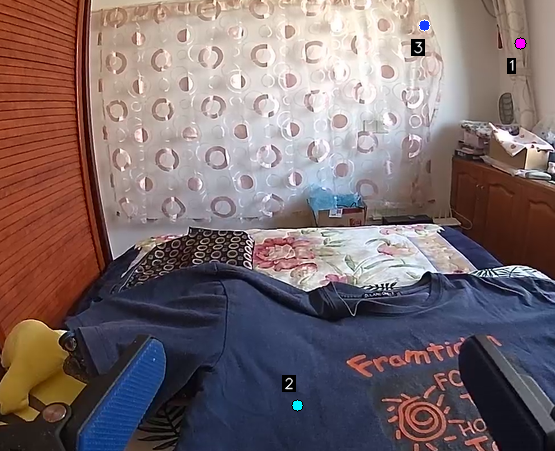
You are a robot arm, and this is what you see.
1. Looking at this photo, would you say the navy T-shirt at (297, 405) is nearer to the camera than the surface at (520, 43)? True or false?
true
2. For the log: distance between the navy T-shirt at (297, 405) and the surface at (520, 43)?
about 7.9 ft
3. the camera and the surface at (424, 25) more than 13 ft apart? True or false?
false
